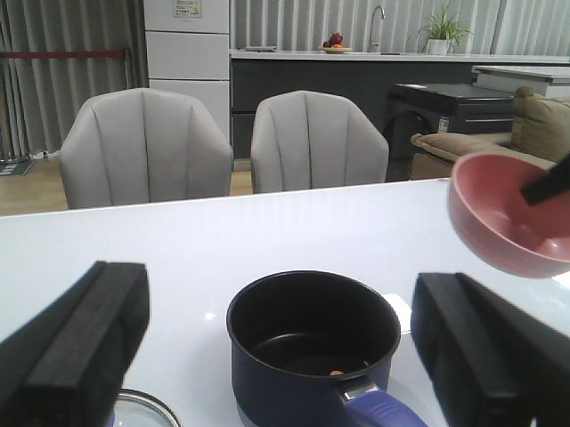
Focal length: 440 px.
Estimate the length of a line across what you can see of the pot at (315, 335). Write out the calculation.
Real size ≈ 14.8 cm
Edge pixels: (232, 348), (395, 348)
Size in pixels = 395 - 232 = 163 px
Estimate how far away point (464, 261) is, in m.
0.736
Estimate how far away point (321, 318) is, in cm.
51.4
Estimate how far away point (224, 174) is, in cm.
132.2
